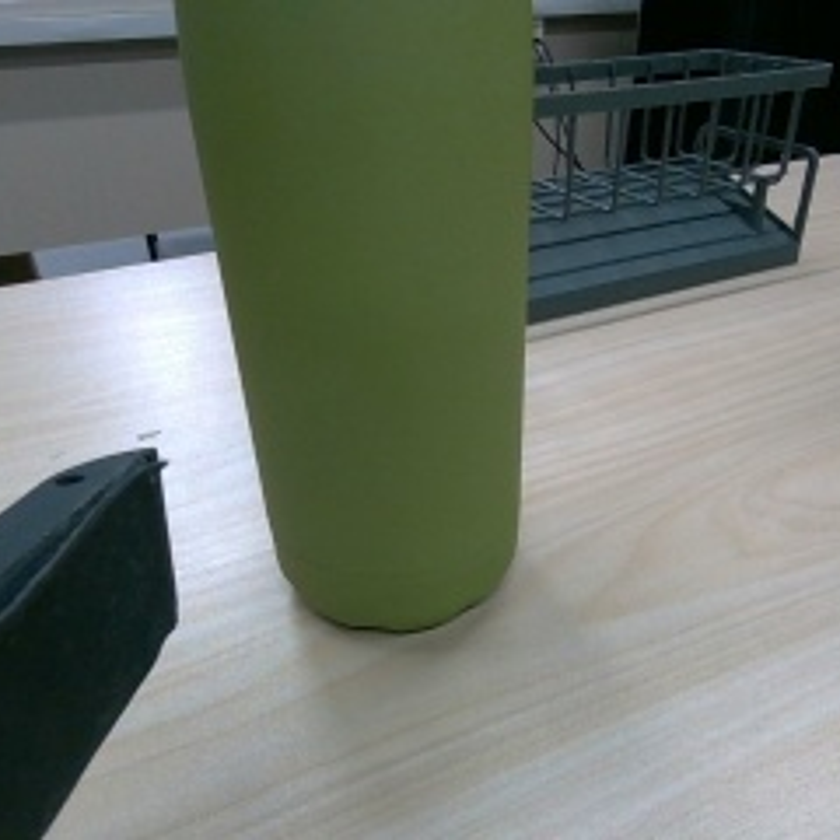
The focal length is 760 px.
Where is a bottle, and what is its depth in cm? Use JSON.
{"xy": [369, 299], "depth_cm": 15.3}
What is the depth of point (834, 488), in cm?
25.4
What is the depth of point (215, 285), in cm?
42.6
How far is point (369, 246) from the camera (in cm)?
14.7
